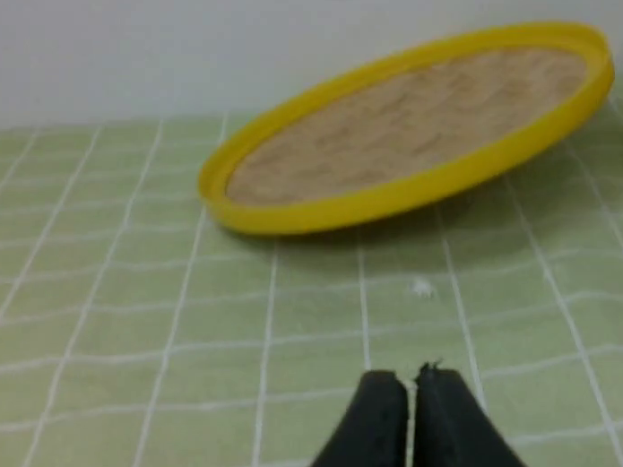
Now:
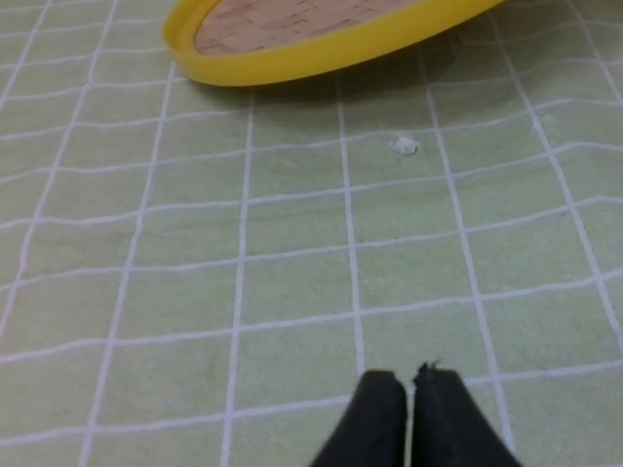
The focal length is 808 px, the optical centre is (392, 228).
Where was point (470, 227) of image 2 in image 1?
[484, 372]
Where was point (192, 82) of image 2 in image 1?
[222, 228]
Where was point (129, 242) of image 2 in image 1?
[155, 380]
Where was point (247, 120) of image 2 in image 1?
[272, 263]
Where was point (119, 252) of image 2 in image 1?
[145, 389]
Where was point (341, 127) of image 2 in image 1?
[360, 272]
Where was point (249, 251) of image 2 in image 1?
[270, 391]
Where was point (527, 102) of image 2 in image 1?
[538, 252]
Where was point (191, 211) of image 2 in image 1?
[215, 350]
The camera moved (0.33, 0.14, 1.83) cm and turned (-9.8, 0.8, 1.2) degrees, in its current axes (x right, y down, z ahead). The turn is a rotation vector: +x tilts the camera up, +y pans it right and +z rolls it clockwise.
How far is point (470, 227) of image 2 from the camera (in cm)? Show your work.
Same point in image 1: (484, 372)
Lens distortion: small
With the camera's turn undone = (484, 372) rotated by (9.8, -0.8, -1.2) degrees = (473, 230)
Disparity in x = 473 - 470 = 3 px, too small to triangulate
Depth by eye ≈ 34.8 cm
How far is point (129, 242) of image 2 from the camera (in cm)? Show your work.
Same point in image 1: (155, 380)
Lens distortion: small
With the camera's turn undone = (155, 380) rotated by (9.8, -0.8, -1.2) degrees = (149, 245)
Disparity in x = 149 - 129 = 20 px
Pixels from centre = 149 - 392 = -243 px
Depth = (focal length × move right - pixels from centre × move ahead) / disparity = (808 × 0.33 - (-243) × 1.83) / 20 = (266.64 - (-444.69)) / 20 = 711.33 / 20 = 35.6 cm
